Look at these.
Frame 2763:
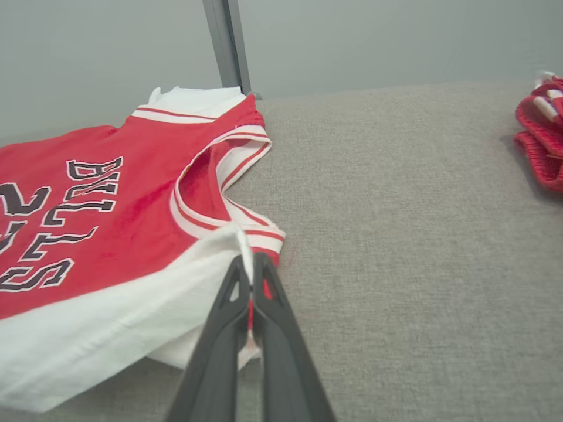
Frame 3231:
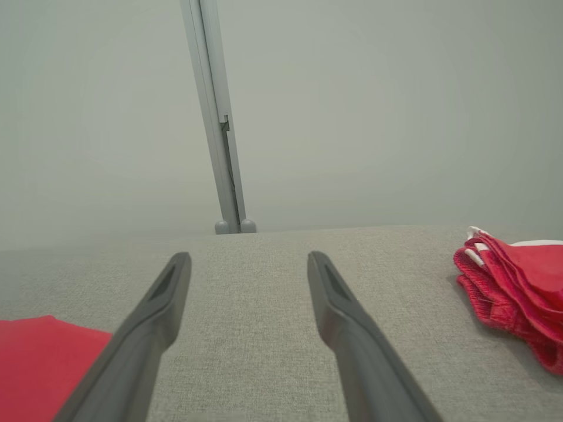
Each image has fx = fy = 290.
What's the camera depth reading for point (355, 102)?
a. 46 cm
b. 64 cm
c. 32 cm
b. 64 cm

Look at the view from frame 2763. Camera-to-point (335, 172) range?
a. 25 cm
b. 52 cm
a. 25 cm

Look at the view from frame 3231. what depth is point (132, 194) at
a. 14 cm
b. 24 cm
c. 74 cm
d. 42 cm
c. 74 cm

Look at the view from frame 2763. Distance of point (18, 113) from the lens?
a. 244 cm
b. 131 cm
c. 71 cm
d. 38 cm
c. 71 cm

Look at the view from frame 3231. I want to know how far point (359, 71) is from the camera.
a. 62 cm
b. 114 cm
a. 62 cm

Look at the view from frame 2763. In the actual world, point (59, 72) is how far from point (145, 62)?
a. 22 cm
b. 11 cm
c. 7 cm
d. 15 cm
a. 22 cm

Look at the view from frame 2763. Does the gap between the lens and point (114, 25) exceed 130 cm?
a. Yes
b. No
b. No

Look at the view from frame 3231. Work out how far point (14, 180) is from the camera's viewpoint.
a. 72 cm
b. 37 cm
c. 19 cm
a. 72 cm

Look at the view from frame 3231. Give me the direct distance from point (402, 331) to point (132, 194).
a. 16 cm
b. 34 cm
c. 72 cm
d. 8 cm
c. 72 cm

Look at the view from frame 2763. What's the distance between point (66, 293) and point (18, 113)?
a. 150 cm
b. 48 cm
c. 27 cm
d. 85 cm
d. 85 cm

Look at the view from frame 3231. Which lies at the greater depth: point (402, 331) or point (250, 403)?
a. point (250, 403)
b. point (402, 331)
b. point (402, 331)

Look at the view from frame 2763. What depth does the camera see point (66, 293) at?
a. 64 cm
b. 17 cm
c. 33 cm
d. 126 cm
b. 17 cm

